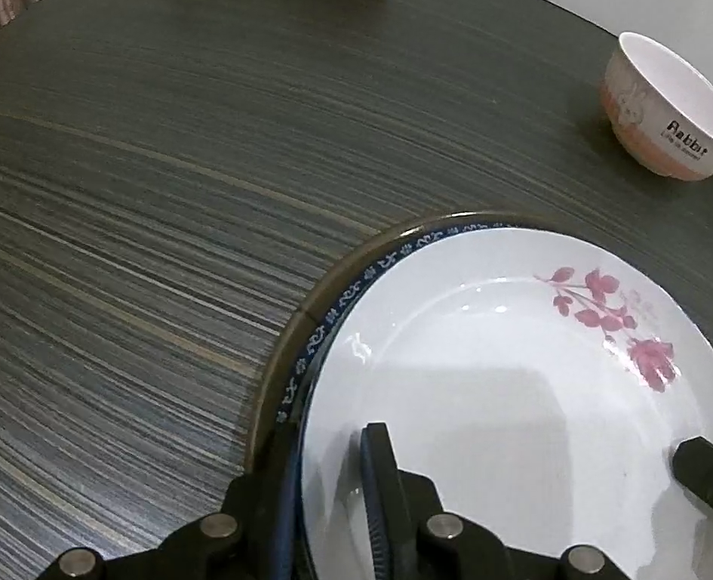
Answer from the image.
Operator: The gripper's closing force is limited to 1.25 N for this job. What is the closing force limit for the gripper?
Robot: The closing force limit is 1.25 N.
Operator: How far away does the point at [651, 503] sit from the point where this was shot?
Robot: Looks like 13.7 centimeters.
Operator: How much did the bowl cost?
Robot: I can't tell the bowl's price from this photo.
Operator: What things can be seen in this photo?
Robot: There is a white plate with a pink flower design, a dark patterned rim with a brown edge beneath it, a small pink-and-white bowl, and black gripper parts on a dark streaked surface.
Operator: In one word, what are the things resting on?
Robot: Table
Operator: The dark streaked worktop at pixel [74, 244] is how far from the camera?
Robot: Estimated at 17.1 centimeters.
Operator: Need depth of the point at [701, 507] from the camera.
Robot: Depth: 12.9 centimeters.
